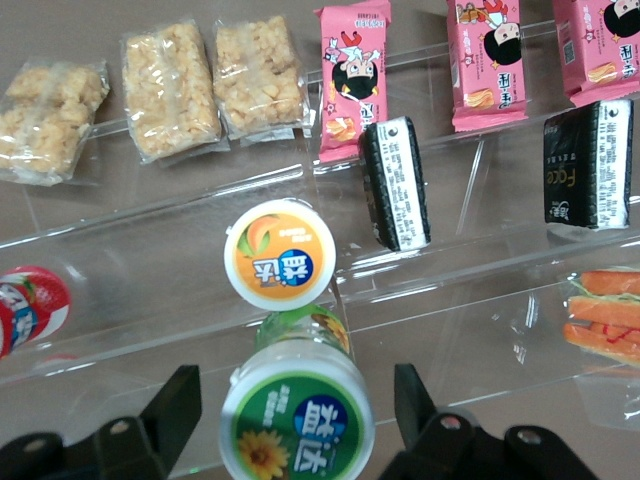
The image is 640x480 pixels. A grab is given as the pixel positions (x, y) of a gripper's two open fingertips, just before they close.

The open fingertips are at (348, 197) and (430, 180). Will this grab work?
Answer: Yes

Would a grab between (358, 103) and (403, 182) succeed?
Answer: No

